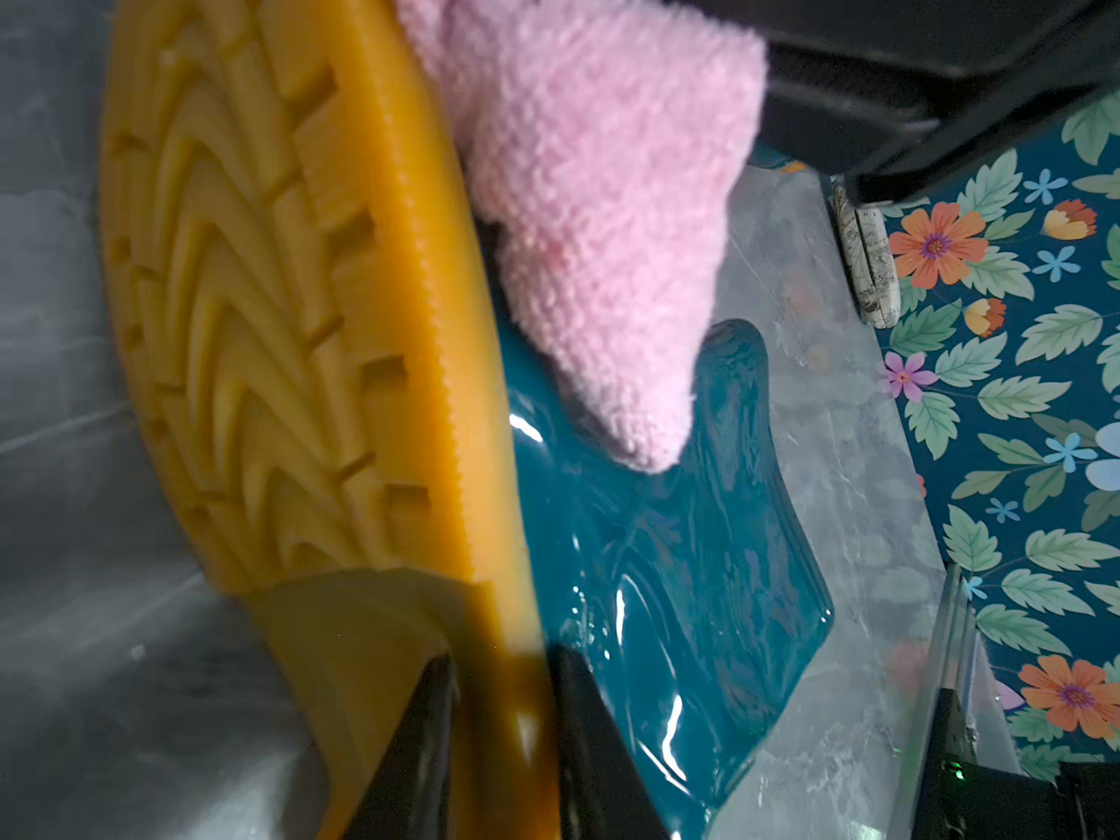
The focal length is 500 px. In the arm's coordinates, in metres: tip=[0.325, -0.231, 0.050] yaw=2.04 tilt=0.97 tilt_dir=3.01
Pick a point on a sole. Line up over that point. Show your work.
Sole: pixel (284, 295)
Where the gripper would land: (414, 645)
Error right in the image: about -0.053 m
Error up in the image: about 0.050 m
Image right, in the arm's axes = (cos(yaw), sin(yaw)) = (cos(2.04), sin(2.04)) = (-0.452, 0.892)
Image up, in the arm's axes = (-sin(yaw), cos(yaw)) = (-0.892, -0.452)
Move = error right * image right + error up * image up = -0.053 * (-0.452, 0.892) + 0.050 * (-0.892, -0.452) = (-0.021, -0.070) m
Target = tip + move = (0.325, -0.231) + (-0.021, -0.070) = (0.304, -0.301) m
Length of the move = sqrt((-0.021)^2 + (-0.070)^2) = 0.073 m
Lined up before moving (within 0.02 m)? 0.073 >= 0.02, so no
